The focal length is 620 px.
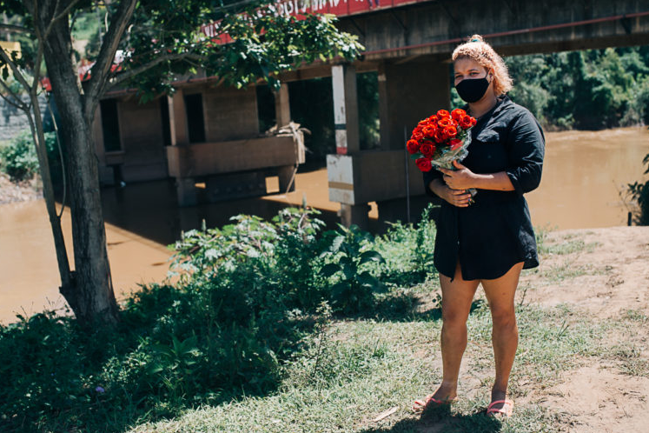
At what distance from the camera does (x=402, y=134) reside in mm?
14579

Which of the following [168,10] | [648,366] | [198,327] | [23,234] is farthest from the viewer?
[23,234]

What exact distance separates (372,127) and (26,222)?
60.5 feet

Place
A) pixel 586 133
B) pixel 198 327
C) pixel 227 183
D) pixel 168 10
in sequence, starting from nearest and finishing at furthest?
pixel 198 327
pixel 168 10
pixel 227 183
pixel 586 133

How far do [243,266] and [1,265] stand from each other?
32.4 feet

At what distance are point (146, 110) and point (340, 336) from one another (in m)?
24.9

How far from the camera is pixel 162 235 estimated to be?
56.1ft

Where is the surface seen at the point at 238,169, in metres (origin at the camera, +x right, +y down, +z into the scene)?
(-3.06, -1.66, 22.07)

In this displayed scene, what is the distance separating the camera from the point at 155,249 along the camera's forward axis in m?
15.2

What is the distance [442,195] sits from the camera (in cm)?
312

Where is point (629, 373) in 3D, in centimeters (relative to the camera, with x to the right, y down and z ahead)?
(176, 90, 356)

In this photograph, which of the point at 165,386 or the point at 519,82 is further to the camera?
the point at 519,82

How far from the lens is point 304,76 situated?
63.8 ft

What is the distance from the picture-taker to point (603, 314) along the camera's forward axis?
4671 millimetres

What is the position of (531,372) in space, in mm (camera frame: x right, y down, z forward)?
(1254, 946, 3752)

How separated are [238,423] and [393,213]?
11.6m

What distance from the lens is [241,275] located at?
6279mm

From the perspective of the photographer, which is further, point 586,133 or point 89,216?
point 586,133

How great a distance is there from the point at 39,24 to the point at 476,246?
4.97 meters

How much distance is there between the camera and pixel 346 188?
47.0ft

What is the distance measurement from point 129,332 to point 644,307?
4607mm

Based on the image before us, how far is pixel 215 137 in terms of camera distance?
22.3m

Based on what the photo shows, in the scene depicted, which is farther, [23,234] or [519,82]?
[519,82]
